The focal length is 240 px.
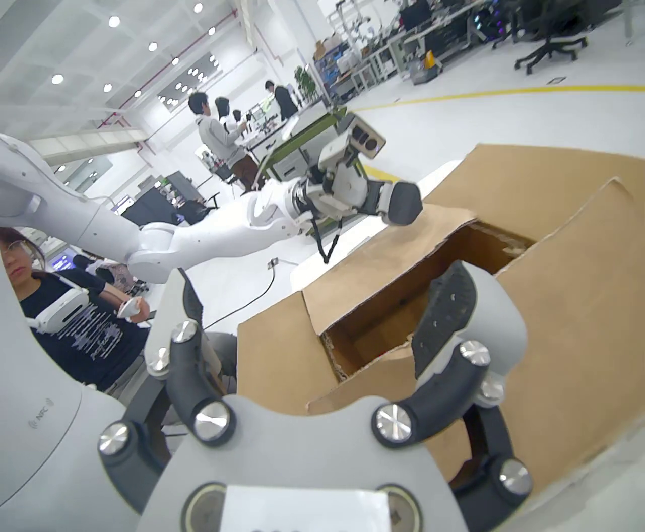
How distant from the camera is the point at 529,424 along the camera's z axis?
0.447 ft

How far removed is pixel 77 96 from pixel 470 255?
6.801m

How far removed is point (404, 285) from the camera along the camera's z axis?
1.259 ft

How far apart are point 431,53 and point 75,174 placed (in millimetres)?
7084

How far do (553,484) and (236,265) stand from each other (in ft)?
8.842

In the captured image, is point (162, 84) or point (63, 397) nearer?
point (63, 397)

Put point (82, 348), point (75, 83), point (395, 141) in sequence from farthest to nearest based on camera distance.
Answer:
point (75, 83), point (395, 141), point (82, 348)

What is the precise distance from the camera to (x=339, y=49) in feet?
15.500

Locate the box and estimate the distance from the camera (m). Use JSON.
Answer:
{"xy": [554, 202], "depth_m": 0.225}

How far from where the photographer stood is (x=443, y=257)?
0.370 m

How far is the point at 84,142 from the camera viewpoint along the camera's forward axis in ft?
14.425

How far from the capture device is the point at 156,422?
0.070 m

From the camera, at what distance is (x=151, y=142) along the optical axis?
202.69 inches

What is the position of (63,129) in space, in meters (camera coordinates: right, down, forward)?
(-4.953, -2.556, 4.214)

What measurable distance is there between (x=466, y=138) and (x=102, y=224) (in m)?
2.517

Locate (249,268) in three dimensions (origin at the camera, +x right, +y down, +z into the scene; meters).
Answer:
(-0.683, 0.090, 2.415)

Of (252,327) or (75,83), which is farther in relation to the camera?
(75,83)

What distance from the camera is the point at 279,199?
380 mm
